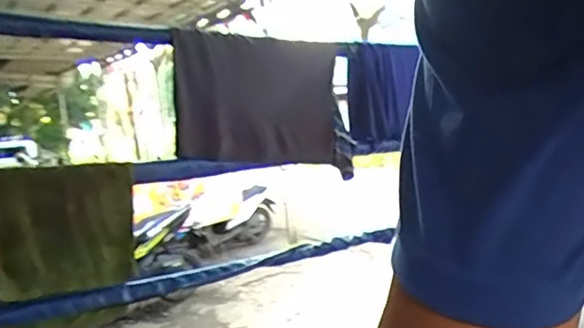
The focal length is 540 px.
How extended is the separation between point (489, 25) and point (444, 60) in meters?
0.021

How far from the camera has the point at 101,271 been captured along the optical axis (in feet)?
4.246

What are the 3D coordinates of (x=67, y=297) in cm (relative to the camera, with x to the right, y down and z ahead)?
(-51.1, 30.4, 123.2)

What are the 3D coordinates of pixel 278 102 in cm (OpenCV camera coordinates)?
(-4.1, -18.1, 159.1)

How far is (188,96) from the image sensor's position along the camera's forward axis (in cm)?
148.7

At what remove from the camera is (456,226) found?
0.201m

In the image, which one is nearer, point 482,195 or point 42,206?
point 482,195

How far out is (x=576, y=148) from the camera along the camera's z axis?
0.631 feet

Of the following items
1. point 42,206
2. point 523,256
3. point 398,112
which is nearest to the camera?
point 523,256

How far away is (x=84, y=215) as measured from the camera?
1.200 meters

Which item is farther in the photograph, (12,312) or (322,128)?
(322,128)

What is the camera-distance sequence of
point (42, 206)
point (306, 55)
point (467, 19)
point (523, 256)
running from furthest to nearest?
point (306, 55) → point (42, 206) → point (467, 19) → point (523, 256)

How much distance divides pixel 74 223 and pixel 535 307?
1.146 meters

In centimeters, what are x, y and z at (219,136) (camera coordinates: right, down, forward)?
(-19.3, -7.3, 145.1)

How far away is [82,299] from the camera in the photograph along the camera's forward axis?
125.1 centimetres

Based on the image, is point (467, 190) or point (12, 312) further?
point (12, 312)

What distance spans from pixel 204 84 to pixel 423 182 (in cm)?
134.4

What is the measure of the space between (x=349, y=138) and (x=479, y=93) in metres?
1.543

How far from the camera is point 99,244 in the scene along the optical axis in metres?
1.271

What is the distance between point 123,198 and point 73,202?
129 millimetres

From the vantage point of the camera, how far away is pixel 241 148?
58.34 inches

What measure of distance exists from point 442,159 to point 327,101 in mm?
1491

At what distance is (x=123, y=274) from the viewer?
132.4cm
